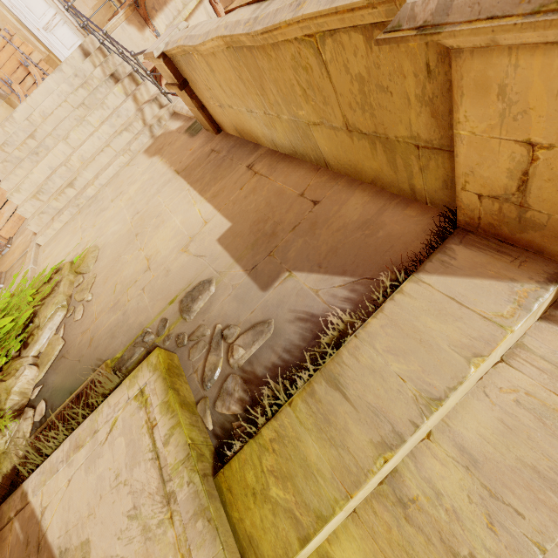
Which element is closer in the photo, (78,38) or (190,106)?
(190,106)

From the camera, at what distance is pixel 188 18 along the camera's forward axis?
29.5ft

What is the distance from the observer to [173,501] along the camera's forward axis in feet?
4.64

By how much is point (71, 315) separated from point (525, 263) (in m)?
4.37

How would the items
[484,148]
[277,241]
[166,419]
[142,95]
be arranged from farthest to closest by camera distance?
[142,95] > [277,241] > [166,419] > [484,148]

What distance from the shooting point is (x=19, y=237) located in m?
7.08

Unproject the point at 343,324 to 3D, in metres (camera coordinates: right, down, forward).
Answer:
(0.36, 0.26, 1.56)

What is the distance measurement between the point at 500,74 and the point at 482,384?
1.23 metres

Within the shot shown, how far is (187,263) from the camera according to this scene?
9.15 feet

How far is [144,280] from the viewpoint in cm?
305

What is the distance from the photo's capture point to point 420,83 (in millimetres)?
1168

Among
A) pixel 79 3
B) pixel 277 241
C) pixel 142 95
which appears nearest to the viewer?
pixel 277 241

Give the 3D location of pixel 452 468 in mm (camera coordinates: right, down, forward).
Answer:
(750, 822, 1209)

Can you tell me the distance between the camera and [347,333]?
5.15ft

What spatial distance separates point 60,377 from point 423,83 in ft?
12.6

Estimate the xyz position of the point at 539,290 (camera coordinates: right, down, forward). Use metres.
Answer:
(1.08, 0.05, 1.16)

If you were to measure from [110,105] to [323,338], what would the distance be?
760 cm

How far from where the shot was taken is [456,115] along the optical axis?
1008mm

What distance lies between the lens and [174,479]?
1.46 meters

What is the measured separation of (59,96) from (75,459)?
8.56 m

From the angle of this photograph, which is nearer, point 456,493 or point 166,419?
point 456,493

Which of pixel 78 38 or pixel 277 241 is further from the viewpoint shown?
pixel 78 38

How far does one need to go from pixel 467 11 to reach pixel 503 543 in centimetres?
171
